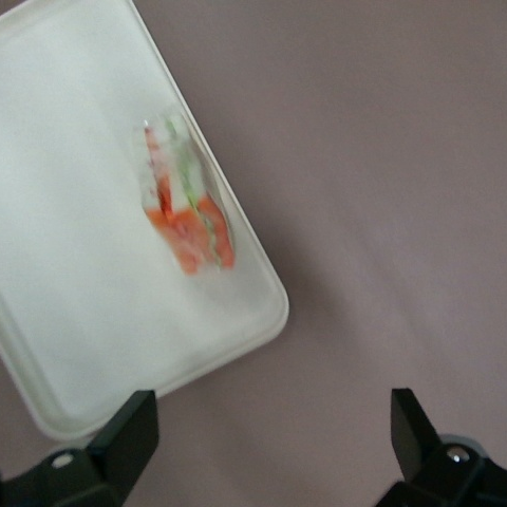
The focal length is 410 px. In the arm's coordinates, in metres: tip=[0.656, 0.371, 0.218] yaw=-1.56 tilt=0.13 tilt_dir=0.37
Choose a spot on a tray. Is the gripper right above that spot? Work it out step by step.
Tray: pixel (93, 316)
Spot straight below the gripper: (305, 309)
Gap right in the picture ≈ -0.202 m
Gap up in the picture ≈ -0.005 m
Picture right, in the arm's axes = (cos(yaw), sin(yaw)) = (cos(-1.56), sin(-1.56)) = (0.011, -1.000)
Picture up, in the arm's axes = (-sin(yaw), cos(yaw)) = (1.000, 0.011)
Move = gap right * picture right + gap up * picture up = -0.202 * (0.011, -1.000) + (-0.005) * (1.000, 0.011) = (-0.007, 0.202) m
Target = tip + move = (0.656, 0.371) + (-0.007, 0.202) = (0.649, 0.573) m
Length of the move = sqrt((-0.007)^2 + 0.202^2) = 0.202 m
Lined up (within 0.02 m)? 0.202 >= 0.02, so no
